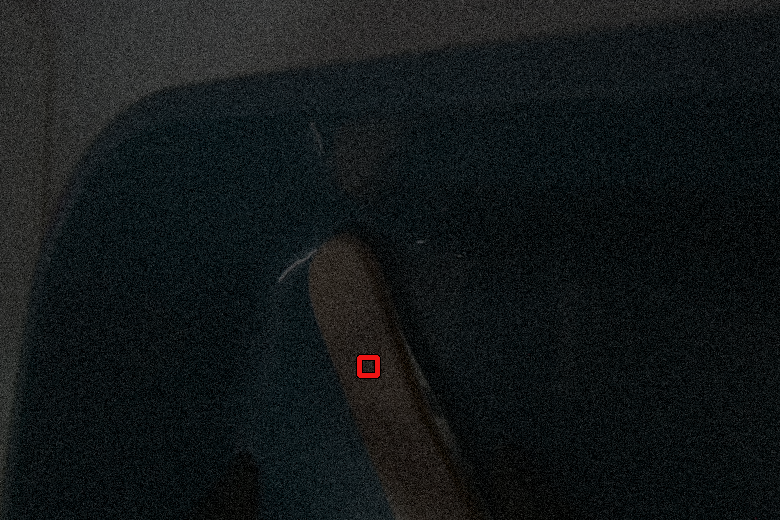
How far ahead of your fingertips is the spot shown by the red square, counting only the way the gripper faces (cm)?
around 1.5 cm
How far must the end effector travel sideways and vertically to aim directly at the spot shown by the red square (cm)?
right: 0.3 cm, up: 1.6 cm
